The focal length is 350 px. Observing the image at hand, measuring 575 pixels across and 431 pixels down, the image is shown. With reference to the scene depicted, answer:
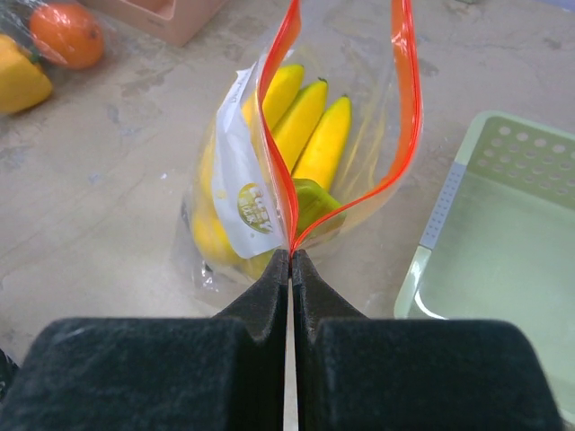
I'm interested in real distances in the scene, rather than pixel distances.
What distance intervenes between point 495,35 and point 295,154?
32.2 centimetres

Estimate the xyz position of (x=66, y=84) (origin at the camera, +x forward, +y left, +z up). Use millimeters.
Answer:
(468, 306, 182)

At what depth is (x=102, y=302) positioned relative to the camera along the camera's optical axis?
1.127ft

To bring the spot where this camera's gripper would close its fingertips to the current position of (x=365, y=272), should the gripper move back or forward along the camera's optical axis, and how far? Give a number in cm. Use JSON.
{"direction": "forward", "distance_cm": 18.6}

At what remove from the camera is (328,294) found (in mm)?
95

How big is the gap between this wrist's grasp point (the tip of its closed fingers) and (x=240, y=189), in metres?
0.05

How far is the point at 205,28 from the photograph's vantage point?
0.49 meters

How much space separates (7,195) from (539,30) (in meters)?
0.68

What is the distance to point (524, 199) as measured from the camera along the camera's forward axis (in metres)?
0.35

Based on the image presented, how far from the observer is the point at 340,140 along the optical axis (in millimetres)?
376

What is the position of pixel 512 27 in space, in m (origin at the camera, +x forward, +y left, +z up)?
(0.450, -0.283, 0.249)

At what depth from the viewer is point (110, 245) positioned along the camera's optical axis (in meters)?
0.37

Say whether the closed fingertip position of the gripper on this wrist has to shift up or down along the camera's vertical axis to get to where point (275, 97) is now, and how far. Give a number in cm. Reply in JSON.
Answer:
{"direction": "up", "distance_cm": 14.4}

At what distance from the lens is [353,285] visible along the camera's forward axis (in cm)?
33.2

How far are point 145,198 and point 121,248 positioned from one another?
0.195 ft

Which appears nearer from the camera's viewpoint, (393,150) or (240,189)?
(240,189)

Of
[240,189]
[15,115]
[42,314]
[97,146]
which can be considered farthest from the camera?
[15,115]

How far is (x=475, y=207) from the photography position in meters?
0.35

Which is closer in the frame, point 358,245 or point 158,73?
point 358,245

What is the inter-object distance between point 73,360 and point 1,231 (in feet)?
1.52

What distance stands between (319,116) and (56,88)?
36.0cm

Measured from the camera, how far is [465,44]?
17.48 inches

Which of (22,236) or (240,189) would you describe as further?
(22,236)

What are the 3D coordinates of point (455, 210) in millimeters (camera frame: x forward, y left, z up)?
(352, -162, 10)

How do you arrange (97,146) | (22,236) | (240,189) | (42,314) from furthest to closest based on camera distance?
(97,146) → (22,236) → (42,314) → (240,189)

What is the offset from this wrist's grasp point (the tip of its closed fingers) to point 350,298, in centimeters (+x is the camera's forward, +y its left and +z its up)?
(17.8, -5.4, -5.7)

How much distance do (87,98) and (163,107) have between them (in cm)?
10.8
